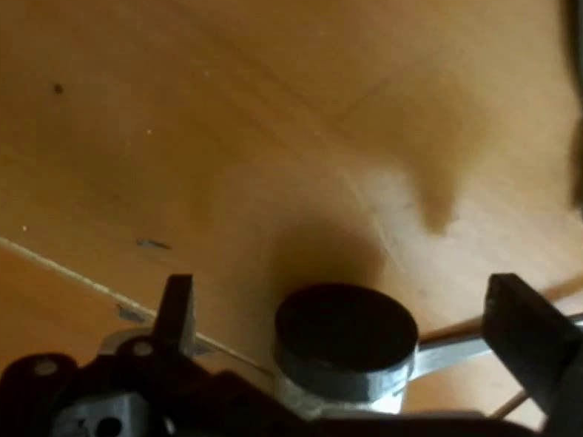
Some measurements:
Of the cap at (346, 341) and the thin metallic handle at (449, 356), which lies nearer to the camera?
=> cap
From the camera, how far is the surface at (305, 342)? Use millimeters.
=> 167
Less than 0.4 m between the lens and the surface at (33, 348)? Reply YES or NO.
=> YES.
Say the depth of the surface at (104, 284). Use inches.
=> 7.2
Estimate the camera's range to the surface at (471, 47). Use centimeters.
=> 15.2
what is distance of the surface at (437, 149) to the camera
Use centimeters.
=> 16.7
